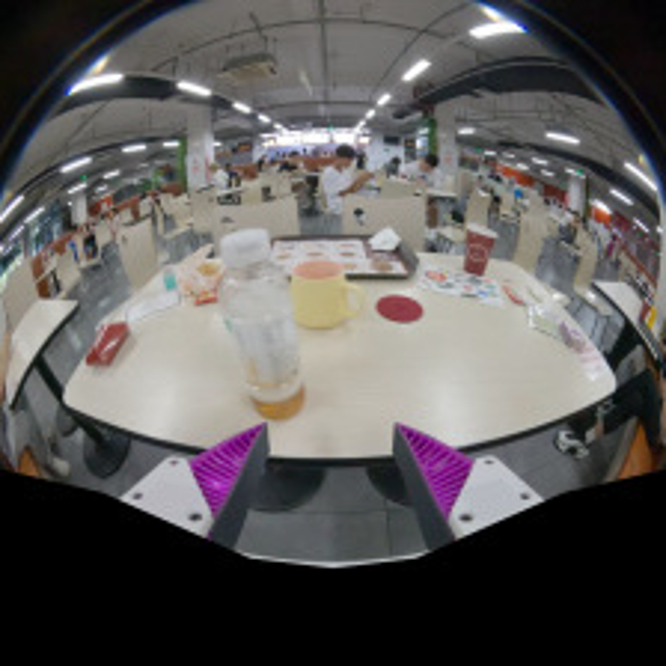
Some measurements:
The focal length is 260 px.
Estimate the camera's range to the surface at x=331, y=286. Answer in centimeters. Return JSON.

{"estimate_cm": 39}

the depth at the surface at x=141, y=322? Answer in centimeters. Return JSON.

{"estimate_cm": 46}

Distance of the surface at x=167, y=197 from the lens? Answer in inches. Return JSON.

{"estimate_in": 180}

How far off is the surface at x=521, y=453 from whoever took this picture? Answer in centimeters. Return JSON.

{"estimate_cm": 89}

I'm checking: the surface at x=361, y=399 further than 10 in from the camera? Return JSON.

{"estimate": true}

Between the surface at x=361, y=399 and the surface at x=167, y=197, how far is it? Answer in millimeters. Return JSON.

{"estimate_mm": 6668}

